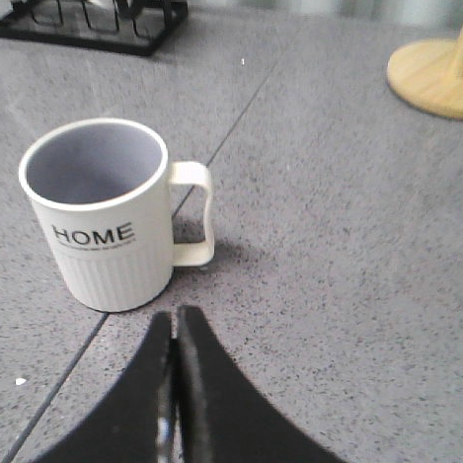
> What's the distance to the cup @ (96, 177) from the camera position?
Approximately 31.1 cm
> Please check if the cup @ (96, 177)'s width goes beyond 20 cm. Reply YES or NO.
NO
